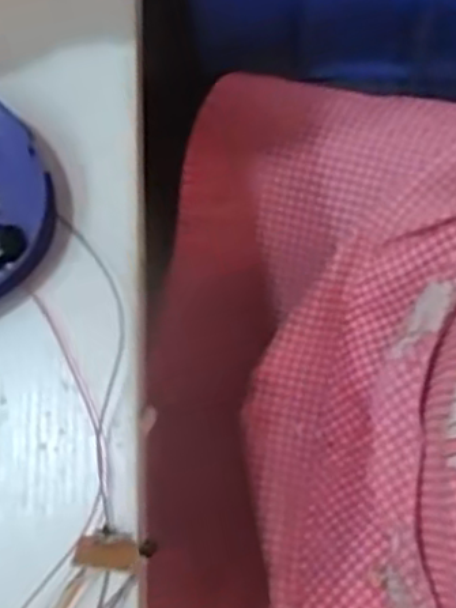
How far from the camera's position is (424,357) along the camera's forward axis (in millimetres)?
515

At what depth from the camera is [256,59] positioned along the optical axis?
78.0cm

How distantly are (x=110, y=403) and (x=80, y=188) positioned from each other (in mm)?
103

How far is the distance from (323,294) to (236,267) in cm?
8.1

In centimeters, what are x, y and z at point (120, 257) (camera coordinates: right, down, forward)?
(-4.9, -2.1, 39.8)

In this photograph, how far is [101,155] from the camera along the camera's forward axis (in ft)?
1.357

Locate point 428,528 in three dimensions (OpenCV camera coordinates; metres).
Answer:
(0.103, 0.116, 0.458)

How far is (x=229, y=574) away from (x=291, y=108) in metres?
0.308

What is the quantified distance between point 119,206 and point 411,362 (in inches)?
8.19

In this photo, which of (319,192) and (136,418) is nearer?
(136,418)

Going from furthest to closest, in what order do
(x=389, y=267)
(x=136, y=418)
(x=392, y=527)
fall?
(x=389, y=267), (x=392, y=527), (x=136, y=418)

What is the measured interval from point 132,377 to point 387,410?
191 millimetres

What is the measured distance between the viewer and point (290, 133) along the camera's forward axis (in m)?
0.582

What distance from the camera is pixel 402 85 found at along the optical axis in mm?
811

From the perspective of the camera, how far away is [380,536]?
1.703ft

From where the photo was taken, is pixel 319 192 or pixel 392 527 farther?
pixel 319 192

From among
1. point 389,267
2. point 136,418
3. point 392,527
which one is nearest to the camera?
point 136,418

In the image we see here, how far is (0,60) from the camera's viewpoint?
422mm

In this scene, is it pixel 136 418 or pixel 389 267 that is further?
pixel 389 267

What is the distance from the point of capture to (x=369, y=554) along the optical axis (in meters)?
0.517

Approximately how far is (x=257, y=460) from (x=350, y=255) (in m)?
0.145

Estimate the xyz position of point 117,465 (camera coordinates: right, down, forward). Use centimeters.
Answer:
(-4.7, 6.8, 37.4)

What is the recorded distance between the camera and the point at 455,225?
0.530 m
